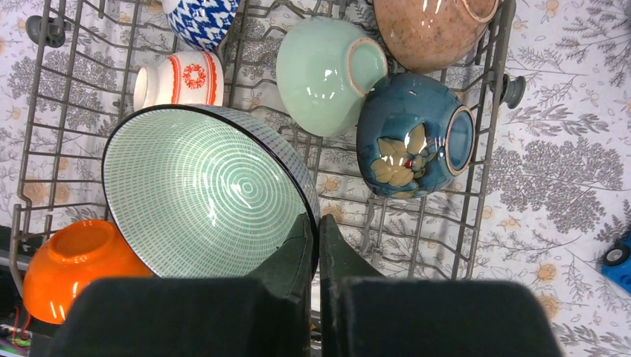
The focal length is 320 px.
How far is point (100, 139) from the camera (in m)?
0.413
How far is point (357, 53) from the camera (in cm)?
28.2
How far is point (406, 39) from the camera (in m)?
0.285
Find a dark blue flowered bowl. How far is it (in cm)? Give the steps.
Location: (417, 123)
Opposite edges: (415, 74), (415, 196)
Apparent span = 196 - 74 = 122 px
Physical span: about 10.7 cm
Distance from the camera = focal length * physical span / apparent span = 320 * 10.7 / 122 = 28.1 cm
